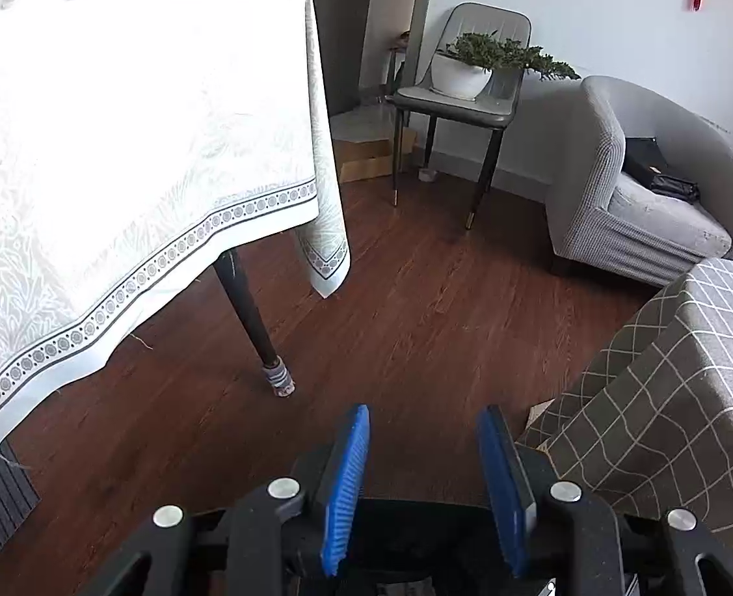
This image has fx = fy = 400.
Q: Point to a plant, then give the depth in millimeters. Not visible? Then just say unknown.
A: x=465, y=77, 1218 millimetres
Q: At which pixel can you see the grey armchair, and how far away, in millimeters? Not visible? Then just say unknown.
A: x=640, y=194, 943 millimetres
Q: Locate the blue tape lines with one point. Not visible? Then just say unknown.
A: unknown
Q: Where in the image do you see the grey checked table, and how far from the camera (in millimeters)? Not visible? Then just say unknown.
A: x=719, y=435, 180 millimetres
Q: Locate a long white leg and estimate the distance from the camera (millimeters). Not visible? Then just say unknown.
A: unknown
